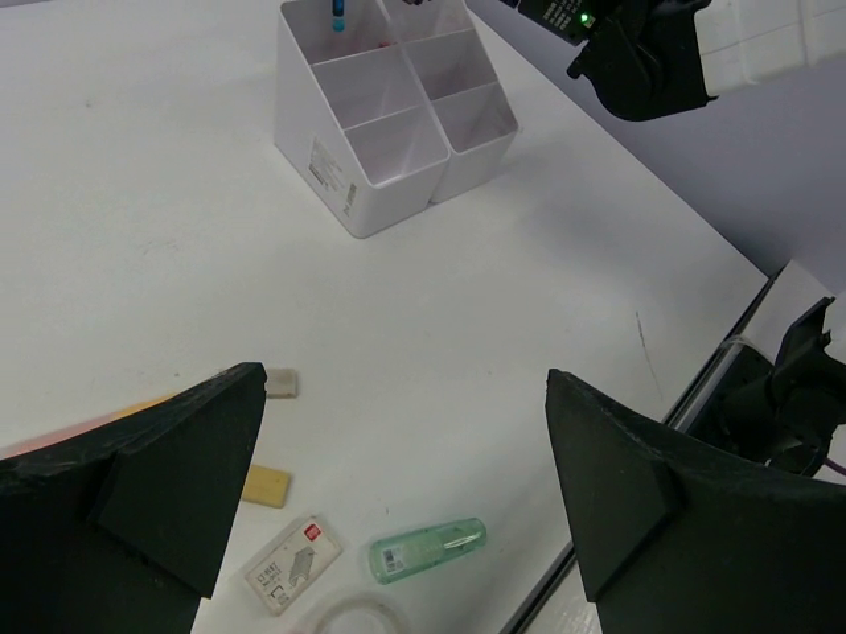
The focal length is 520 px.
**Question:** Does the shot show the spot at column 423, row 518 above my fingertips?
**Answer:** no

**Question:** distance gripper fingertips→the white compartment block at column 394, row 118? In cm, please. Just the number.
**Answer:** 34.8

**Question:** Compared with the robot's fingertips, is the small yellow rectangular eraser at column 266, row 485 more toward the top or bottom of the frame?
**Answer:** bottom

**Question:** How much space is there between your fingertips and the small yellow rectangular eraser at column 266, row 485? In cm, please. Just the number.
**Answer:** 23.1

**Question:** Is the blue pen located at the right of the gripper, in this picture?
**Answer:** no

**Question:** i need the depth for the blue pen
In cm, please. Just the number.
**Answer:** 43.8

